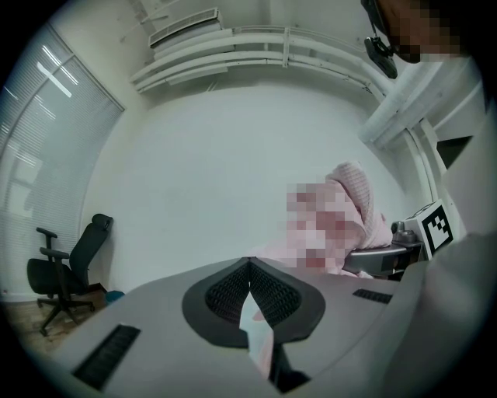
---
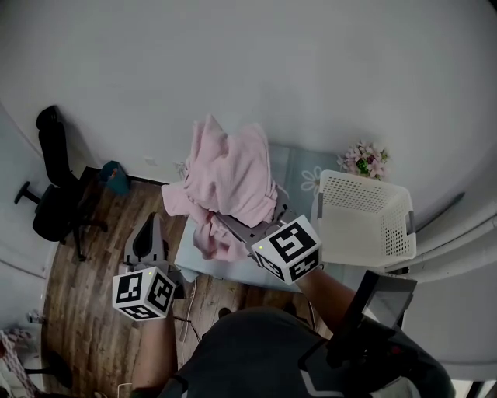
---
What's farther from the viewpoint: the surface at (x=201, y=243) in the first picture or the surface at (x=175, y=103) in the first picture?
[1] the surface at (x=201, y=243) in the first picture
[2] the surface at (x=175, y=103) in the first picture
2
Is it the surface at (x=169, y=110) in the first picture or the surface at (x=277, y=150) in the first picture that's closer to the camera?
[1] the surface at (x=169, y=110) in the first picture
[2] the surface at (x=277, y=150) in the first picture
2
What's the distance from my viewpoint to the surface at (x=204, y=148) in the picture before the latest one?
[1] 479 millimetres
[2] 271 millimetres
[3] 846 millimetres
3
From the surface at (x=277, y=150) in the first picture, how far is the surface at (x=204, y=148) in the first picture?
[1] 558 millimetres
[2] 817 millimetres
1
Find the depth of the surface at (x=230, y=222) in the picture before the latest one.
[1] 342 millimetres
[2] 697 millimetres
2
